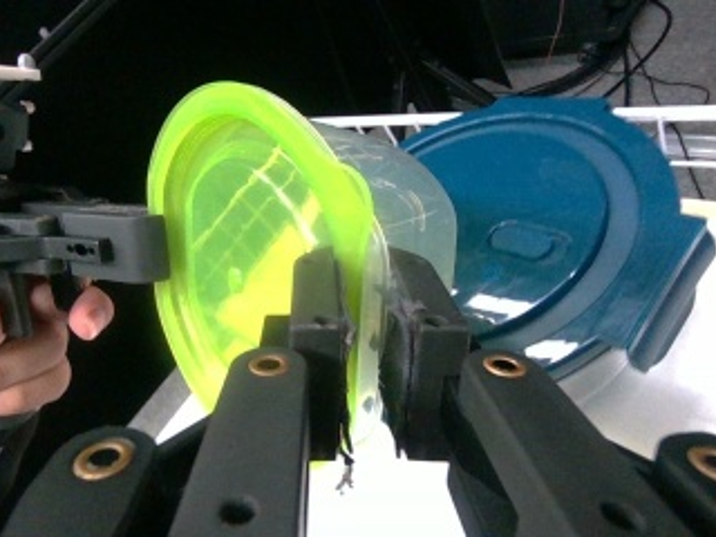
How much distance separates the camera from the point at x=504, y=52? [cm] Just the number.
179.3
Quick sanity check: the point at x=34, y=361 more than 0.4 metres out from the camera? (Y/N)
N
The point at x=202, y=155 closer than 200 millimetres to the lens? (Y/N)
Y
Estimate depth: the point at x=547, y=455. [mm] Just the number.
55
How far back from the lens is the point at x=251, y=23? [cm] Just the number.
123.0
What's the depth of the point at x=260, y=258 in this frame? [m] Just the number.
0.143
